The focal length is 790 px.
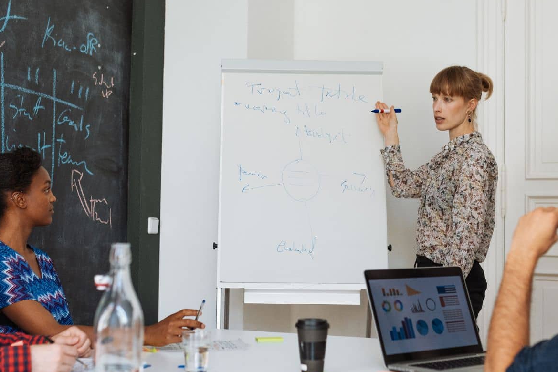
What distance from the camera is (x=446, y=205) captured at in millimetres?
3286

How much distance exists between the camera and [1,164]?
242 centimetres

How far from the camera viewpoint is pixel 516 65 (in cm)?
391

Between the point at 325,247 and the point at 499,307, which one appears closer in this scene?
the point at 499,307

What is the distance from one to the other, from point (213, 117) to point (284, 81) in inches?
20.6

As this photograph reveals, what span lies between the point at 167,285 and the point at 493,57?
6.54 ft

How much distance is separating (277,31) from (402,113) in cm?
79

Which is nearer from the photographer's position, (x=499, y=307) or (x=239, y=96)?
(x=499, y=307)

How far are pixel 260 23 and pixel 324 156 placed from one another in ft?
2.99

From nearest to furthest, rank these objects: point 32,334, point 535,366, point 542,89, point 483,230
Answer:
point 535,366
point 32,334
point 483,230
point 542,89

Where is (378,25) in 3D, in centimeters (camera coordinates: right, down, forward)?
(53, -85, 419)

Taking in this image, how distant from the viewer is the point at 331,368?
5.89 ft

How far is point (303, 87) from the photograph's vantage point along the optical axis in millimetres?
3594

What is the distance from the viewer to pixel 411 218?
4090 mm

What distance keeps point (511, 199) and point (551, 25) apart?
0.87m

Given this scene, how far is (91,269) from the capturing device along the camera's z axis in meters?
3.58

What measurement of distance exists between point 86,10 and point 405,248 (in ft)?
6.47

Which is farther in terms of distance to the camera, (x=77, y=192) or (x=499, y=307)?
(x=77, y=192)

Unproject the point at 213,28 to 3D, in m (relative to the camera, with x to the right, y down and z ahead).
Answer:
(-0.33, -0.80, 3.97)

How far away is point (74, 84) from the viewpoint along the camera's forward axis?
3468 millimetres

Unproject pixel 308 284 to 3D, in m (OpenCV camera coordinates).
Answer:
(0.13, 0.43, 3.44)

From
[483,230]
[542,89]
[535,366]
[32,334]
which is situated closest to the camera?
[535,366]

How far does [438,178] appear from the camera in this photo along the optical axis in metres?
3.32
